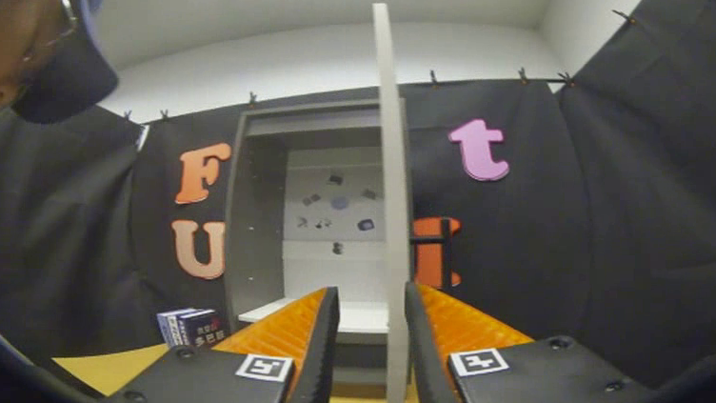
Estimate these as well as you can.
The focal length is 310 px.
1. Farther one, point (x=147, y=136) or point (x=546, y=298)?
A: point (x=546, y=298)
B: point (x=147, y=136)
B
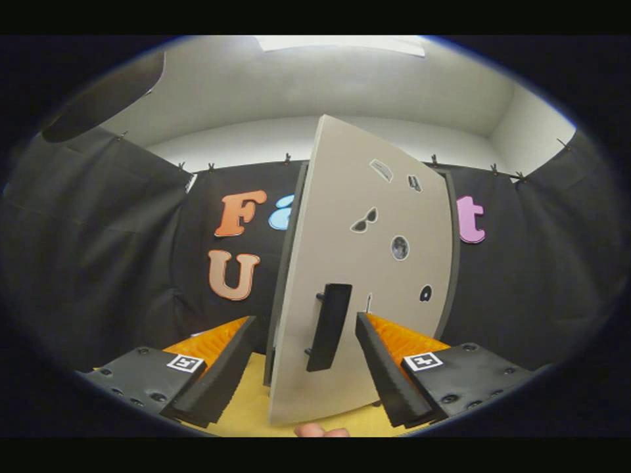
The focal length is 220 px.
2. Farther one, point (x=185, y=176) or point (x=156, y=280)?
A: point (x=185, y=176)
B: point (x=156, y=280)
A
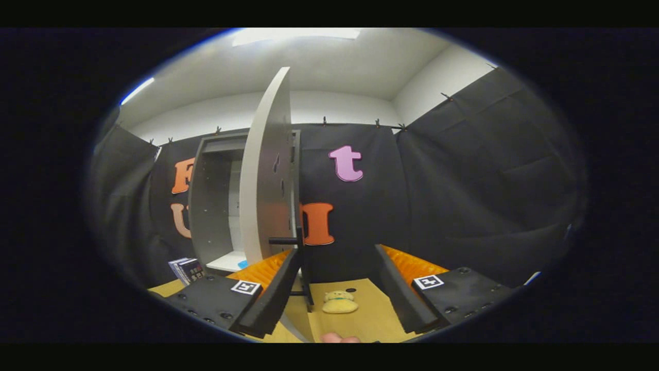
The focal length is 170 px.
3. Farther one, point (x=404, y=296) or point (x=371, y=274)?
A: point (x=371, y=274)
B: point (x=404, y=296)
A
